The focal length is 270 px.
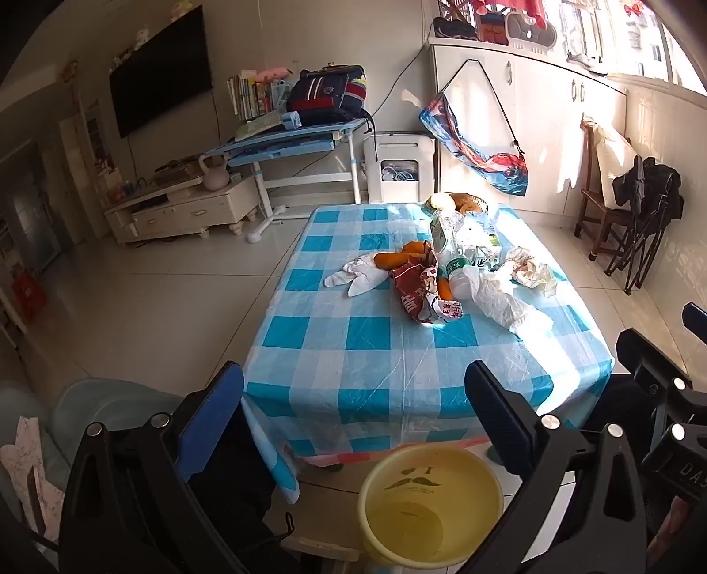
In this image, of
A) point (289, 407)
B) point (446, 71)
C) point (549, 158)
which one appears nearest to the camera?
point (289, 407)

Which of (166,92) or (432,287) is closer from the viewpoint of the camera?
(432,287)

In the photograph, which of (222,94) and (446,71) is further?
(222,94)

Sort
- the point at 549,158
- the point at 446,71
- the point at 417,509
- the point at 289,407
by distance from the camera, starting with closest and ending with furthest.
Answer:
the point at 289,407
the point at 417,509
the point at 446,71
the point at 549,158

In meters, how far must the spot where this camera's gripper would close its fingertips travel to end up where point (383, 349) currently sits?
0.193

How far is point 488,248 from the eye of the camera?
15.24 inches

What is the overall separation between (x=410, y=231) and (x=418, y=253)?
104mm

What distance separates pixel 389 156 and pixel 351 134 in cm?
22.6

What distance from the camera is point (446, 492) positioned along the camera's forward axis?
393mm

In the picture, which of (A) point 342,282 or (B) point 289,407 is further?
(A) point 342,282

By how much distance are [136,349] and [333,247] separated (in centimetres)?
110.3

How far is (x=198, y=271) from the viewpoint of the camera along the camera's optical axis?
134.1 cm

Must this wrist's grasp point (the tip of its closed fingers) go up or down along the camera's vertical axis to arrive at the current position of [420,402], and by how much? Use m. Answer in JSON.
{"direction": "down", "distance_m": 0.084}

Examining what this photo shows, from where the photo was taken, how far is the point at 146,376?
0.820 meters

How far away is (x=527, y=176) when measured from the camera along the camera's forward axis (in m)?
1.084

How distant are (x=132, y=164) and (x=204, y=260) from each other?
61.19 inches

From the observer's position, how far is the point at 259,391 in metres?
0.286

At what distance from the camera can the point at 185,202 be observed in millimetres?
1458

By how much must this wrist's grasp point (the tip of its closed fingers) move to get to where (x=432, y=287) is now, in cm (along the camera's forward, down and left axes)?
(16.6, -3.5, -9.0)

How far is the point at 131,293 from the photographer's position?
1287 mm

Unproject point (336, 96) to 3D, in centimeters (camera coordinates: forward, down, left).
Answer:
(92.7, -79.1, 6.7)

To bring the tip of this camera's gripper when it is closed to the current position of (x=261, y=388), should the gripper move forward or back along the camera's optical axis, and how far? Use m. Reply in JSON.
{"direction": "forward", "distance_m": 0.157}

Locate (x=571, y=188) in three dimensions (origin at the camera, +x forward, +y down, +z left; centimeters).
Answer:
(108.3, -55.6, -123.4)

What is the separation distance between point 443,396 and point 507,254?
0.876 ft

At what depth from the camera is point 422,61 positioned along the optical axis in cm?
104.3

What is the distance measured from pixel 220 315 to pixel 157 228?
123.3 cm

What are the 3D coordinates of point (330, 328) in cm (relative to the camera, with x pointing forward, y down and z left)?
(35.4, 5.4, 2.9)
